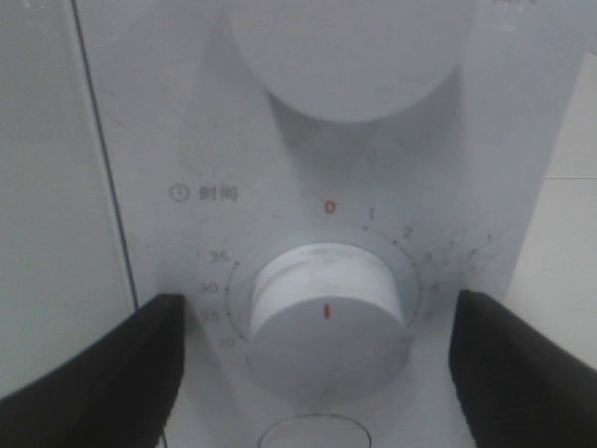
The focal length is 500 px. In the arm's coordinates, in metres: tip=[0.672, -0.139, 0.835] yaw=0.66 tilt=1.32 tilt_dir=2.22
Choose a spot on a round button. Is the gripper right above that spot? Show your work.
Round button: pixel (310, 436)
Going straight down, the gripper lands at: (318, 329)
Offset right in the picture ≈ 0.002 m
Offset up in the picture ≈ 0.004 m
Picture right, in the arm's axes = (cos(yaw), sin(yaw)) = (cos(0.66), sin(0.66)) = (0.790, 0.613)
Picture up, in the arm's axes = (-sin(yaw), cos(yaw)) = (-0.613, 0.790)
Move = offset right × picture right + offset up × picture up = 0.002 × (0.790, 0.613) + 0.004 × (-0.613, 0.790) = (-0.001, 0.004) m
New position = tip + move = (0.672, -0.139) + (-0.001, 0.004) = (0.671, -0.135) m
Distance to move = √((-0.001)² + 0.004²) = 0.004 m
Lined up (within 0.02 m)? 0.004 < 0.02, so yes
